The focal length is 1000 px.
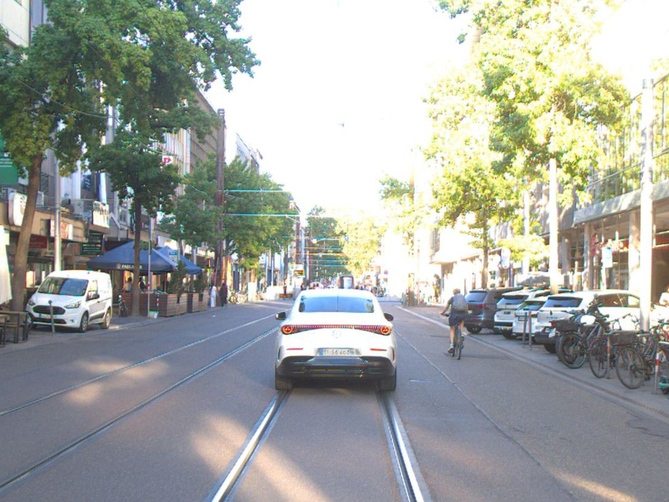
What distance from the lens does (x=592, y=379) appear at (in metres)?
18.6

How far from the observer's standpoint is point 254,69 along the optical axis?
3049 centimetres

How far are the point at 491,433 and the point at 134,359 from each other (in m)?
11.3

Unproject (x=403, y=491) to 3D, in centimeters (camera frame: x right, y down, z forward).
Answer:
(52, 172, 742)

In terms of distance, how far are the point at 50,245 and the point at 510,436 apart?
111 ft

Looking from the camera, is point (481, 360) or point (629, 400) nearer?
point (629, 400)

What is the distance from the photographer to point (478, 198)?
43363 millimetres

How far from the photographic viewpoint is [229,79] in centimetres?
2996

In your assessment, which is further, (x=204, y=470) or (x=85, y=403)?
(x=85, y=403)

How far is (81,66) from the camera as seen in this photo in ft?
90.7

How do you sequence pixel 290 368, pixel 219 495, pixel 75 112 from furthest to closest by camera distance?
pixel 75 112, pixel 290 368, pixel 219 495

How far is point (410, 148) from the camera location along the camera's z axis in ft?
148

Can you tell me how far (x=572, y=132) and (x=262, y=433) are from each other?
64.4 feet

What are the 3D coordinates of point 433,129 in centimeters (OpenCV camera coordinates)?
(437, -511, 4404)

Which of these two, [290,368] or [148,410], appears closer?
[148,410]

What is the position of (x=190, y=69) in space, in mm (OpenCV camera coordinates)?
(-4082, -4890, 28540)

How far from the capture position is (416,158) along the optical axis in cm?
4465

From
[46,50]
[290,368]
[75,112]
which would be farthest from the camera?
[75,112]

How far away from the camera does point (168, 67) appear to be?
32.4 m

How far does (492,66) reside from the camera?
2885 centimetres

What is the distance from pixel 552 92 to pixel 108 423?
2004cm

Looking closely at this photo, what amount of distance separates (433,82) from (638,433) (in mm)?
34255

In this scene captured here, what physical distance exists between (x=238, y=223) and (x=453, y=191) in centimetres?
3449
